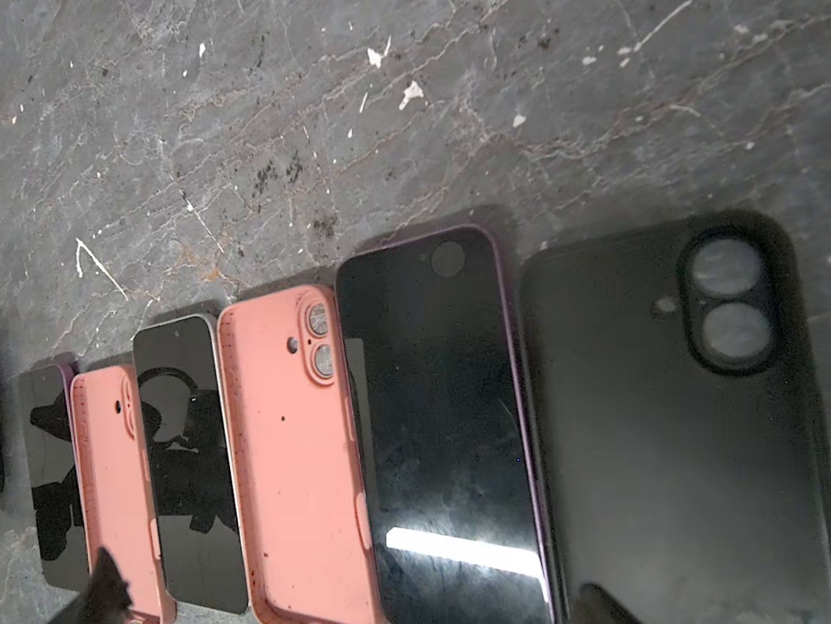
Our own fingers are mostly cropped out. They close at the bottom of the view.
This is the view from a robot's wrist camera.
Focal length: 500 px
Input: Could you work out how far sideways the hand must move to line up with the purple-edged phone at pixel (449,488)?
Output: Right: 4.2 centimetres
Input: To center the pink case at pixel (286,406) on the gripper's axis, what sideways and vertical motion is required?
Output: Left: 2.7 centimetres / down: 5.6 centimetres
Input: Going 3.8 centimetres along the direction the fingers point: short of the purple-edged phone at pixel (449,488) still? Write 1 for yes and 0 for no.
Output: 1
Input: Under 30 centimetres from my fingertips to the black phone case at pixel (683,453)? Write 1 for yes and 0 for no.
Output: 1
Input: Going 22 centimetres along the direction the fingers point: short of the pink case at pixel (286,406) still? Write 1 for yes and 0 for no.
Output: 0
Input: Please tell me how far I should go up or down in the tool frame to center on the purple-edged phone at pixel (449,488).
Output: Down: 5.5 centimetres
